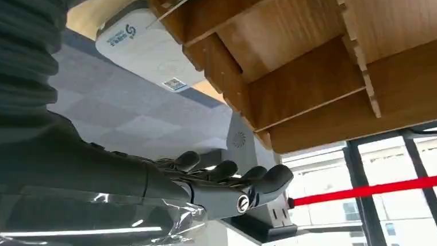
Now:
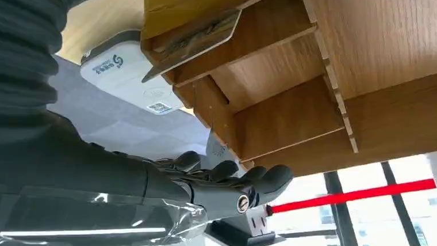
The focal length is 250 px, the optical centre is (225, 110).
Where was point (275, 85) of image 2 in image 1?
[290, 50]
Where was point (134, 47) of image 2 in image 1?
[146, 15]
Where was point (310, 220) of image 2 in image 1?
[334, 215]
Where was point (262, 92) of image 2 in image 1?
[276, 58]
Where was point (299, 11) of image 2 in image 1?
out of view
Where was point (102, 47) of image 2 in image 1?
[115, 18]
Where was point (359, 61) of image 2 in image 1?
[381, 18]
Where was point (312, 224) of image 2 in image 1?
[336, 219]
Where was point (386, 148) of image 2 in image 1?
[414, 112]
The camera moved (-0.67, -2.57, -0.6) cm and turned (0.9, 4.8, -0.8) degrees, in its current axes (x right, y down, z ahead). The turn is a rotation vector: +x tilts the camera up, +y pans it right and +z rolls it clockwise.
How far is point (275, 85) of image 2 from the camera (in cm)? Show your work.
Match in image 1: (290, 50)
Lens distortion: small
Corrected for the turn = (290, 50) rotated by (-0.9, -4.8, 0.8) degrees = (269, 56)
Disparity in y = 56 - 85 = -29 px
Pixels from centre = 56 - 110 = -54 px
Depth = (focal length * move down - pixels from centre * move ahead) / disparity = (250 * (-2.57) - (-54) * (-0.6)) / (-29) = (-642.5 - 32.4) / (-29) = -674.9 / (-29) = 23.3 cm
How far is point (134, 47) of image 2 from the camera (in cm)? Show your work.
Match in image 1: (146, 15)
Lens distortion: small
Corrected for the turn = (146, 15) rotated by (-0.9, -4.8, 0.8) degrees = (124, 15)
Disparity in y = 15 - 47 = -32 px
Pixels from centre = 15 - 110 = -95 px
Depth = (focal length * move down - pixels from centre * move ahead) / disparity = (250 * (-2.57) - (-95) * (-0.6)) / (-32) = (-642.5 - 57) / (-32) = -699.5 / (-32) = 21.9 cm
